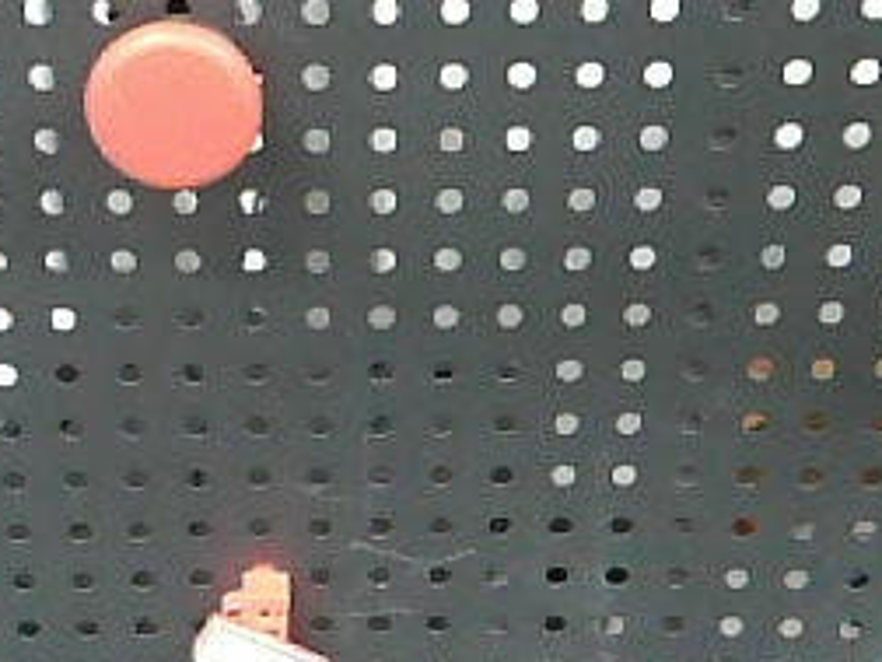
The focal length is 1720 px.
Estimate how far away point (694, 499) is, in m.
0.449
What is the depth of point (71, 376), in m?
0.432
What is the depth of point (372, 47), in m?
0.394
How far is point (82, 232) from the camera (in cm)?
41.4
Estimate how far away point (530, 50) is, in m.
0.394
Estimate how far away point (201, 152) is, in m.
0.381
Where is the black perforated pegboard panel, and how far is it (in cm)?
(19, 264), 41.7 cm
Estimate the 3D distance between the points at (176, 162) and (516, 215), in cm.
8.5
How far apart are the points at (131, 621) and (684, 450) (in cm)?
15.4
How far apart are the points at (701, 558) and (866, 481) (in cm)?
4.7
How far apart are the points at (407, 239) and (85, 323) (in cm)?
8.3
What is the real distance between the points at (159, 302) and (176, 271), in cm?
1.0
